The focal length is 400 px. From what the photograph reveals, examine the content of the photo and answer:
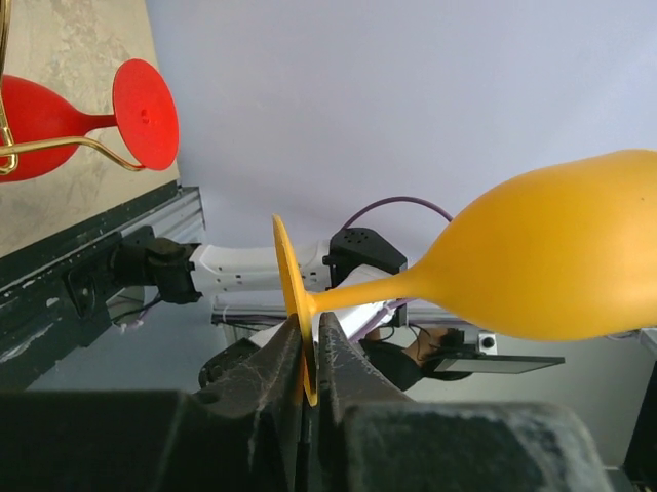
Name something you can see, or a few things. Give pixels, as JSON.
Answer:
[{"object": "wine glass", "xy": [554, 257]}]

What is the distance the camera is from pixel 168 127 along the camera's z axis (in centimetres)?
30.6

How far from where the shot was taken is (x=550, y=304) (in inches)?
5.76

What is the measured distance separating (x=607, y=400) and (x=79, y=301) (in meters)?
3.267

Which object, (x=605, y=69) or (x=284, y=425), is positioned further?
(x=605, y=69)

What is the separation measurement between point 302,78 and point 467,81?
302mm

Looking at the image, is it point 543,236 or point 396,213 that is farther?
point 396,213

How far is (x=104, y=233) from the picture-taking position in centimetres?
60.3

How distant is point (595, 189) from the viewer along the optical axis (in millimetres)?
141

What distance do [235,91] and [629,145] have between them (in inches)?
28.89

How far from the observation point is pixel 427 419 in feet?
0.103

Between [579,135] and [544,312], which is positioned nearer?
[544,312]

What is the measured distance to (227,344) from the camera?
1.033 meters

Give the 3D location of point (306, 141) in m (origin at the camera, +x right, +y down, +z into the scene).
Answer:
(-0.054, -0.215, 0.796)

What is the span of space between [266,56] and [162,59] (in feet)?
0.691

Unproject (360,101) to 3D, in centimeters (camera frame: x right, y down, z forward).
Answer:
(5.1, -27.8, 74.9)

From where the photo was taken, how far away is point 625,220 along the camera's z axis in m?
0.130

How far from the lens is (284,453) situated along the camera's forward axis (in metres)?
0.072
